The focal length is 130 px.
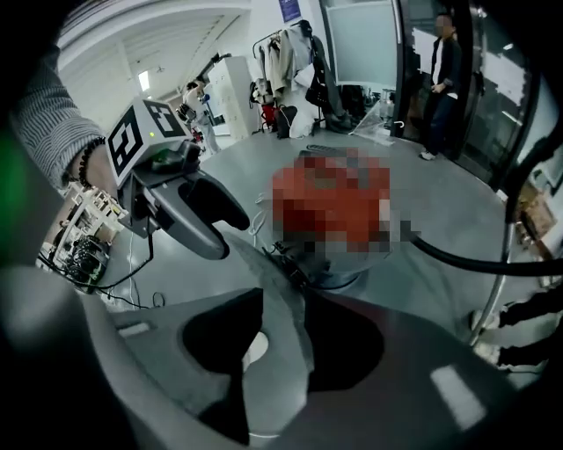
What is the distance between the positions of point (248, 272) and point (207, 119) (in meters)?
3.178

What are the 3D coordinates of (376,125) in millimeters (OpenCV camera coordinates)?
(1114, -1196, 1163)

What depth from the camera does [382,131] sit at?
49.54 inches

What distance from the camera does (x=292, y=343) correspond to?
390 millimetres

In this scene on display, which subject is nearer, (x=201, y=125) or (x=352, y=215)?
(x=352, y=215)

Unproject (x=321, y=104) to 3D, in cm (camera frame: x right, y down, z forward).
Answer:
(47.3, -147.9, 125.0)

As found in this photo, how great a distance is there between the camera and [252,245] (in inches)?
26.58

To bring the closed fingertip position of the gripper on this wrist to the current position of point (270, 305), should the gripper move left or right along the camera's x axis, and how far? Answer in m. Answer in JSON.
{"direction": "left", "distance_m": 0.043}

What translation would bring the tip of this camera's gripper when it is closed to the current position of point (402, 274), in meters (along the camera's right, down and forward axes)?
(0.535, 0.165, 0.340)

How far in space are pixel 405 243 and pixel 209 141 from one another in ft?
11.276

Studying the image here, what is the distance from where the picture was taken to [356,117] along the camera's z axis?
1.535 metres

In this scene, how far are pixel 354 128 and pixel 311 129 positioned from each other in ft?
1.859

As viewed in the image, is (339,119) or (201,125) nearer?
(339,119)

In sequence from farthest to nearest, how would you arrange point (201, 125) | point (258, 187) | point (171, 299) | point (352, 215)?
1. point (201, 125)
2. point (258, 187)
3. point (171, 299)
4. point (352, 215)

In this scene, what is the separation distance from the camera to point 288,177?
9.43 inches

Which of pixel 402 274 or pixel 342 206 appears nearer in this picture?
pixel 342 206

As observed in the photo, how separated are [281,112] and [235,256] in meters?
1.822

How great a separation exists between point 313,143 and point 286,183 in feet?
4.807

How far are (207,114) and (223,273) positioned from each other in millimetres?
3195

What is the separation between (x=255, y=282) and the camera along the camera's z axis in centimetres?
56.1

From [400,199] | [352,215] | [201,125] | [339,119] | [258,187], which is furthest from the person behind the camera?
[201,125]

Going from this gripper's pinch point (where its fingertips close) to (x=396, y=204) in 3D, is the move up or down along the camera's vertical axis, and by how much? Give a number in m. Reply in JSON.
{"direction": "up", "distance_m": 0.182}

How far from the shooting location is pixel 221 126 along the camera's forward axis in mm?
4240

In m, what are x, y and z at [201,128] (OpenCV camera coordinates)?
(-1.700, -2.036, 2.174)

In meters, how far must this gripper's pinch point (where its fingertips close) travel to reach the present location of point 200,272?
0.709

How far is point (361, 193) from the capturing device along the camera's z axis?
0.180 m

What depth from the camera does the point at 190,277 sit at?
0.615 meters
